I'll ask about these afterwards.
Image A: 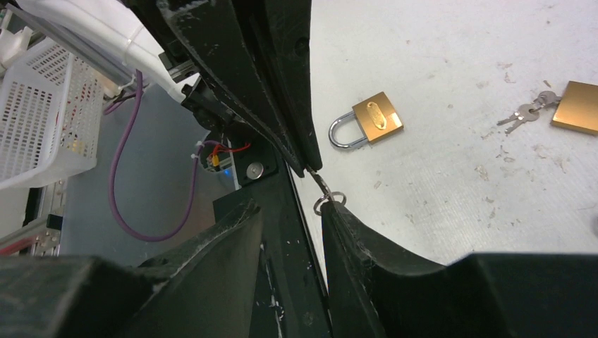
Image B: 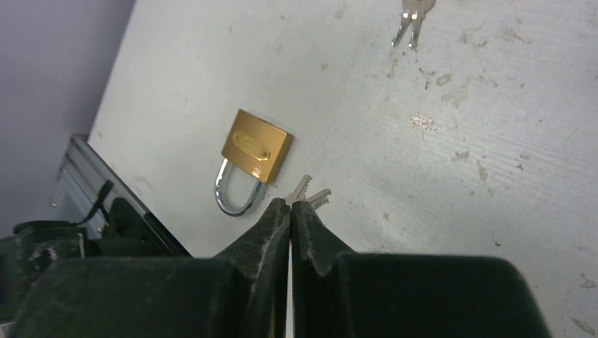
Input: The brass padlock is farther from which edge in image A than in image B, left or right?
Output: left
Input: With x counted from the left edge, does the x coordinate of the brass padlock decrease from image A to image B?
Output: yes
